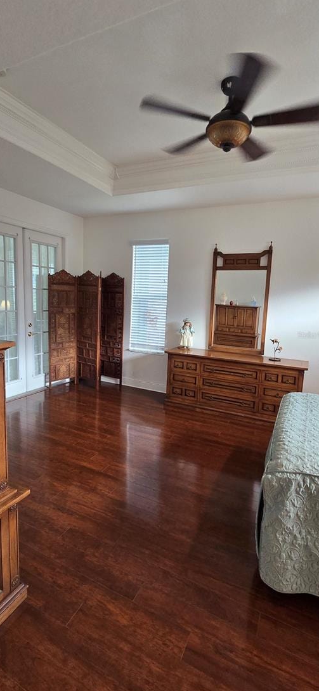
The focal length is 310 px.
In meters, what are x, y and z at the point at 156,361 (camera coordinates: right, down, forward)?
(-0.05, 0.24, 5.05)

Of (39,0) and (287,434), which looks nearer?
(39,0)

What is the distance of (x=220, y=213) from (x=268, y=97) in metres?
1.98

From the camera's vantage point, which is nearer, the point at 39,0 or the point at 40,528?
the point at 39,0

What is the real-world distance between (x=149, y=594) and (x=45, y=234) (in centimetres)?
458

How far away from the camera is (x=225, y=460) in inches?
119

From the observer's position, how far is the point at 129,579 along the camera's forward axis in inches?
68.8

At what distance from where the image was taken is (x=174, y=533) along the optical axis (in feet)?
6.84

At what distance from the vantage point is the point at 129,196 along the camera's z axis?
3.94 m

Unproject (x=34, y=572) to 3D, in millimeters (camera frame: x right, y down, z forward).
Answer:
(-683, 1235, 1759)

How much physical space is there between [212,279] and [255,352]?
1.18 metres

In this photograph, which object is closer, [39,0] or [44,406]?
[39,0]

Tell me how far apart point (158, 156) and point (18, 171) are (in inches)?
60.3

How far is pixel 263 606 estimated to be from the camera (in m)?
1.64

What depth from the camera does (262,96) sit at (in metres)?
2.36

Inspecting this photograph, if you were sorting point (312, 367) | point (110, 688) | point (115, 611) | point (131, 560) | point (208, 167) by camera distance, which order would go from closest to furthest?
1. point (110, 688)
2. point (115, 611)
3. point (131, 560)
4. point (208, 167)
5. point (312, 367)

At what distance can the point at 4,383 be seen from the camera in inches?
54.8

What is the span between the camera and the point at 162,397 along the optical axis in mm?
4798

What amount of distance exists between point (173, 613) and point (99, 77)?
3.37 metres

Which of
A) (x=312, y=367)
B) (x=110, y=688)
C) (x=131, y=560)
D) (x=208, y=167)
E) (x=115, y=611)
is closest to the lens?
(x=110, y=688)

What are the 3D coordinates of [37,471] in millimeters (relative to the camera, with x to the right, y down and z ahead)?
(-1035, 1063, 2703)

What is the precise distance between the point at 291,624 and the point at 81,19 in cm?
301

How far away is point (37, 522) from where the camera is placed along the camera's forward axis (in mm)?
2126
